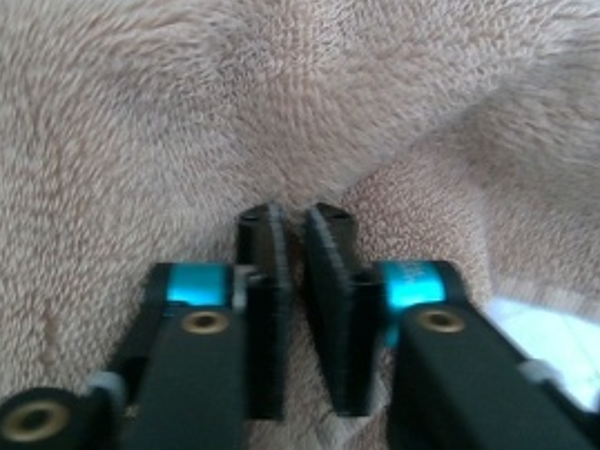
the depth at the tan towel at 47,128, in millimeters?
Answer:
Somewhere near 98 millimeters.
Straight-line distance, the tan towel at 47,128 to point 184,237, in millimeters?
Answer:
roughly 39 millimeters
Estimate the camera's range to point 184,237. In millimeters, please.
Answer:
That's 114 millimeters.
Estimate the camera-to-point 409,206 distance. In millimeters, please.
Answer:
Roughly 138 millimeters.
